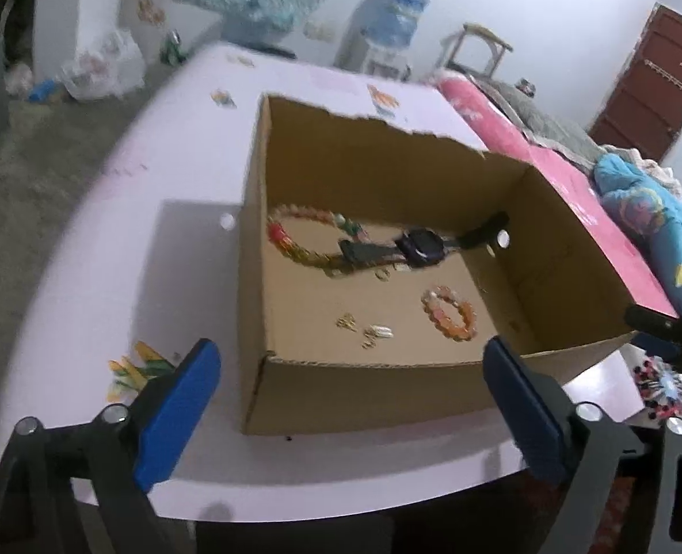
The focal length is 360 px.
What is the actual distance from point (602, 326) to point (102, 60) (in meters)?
1.762

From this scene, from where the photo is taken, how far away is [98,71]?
102.2 cm

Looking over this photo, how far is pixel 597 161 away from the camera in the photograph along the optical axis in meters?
0.858

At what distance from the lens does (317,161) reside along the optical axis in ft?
0.959

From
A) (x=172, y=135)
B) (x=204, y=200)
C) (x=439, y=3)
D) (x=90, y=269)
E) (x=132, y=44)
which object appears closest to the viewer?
(x=90, y=269)

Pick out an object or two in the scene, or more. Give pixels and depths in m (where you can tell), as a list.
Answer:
- larger bead bracelet (293,238)
- cardboard box (368,393): 0.152 m
- pink table (80,238): 0.230 m

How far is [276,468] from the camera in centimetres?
18.6

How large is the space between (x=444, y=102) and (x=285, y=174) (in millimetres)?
586

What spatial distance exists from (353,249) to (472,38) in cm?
223.5

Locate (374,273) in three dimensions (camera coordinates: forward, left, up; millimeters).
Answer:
(312, -29, 3)

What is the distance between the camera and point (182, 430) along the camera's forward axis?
81mm

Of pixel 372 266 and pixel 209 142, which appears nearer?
pixel 372 266

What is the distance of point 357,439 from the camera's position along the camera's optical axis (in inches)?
8.43

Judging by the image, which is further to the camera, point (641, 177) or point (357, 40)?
point (357, 40)

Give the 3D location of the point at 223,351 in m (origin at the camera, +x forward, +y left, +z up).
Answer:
(0.223, 0.078, -0.050)

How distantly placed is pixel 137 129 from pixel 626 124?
3309 millimetres

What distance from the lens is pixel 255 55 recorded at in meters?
0.604

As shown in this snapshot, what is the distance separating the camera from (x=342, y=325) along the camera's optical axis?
0.874 ft
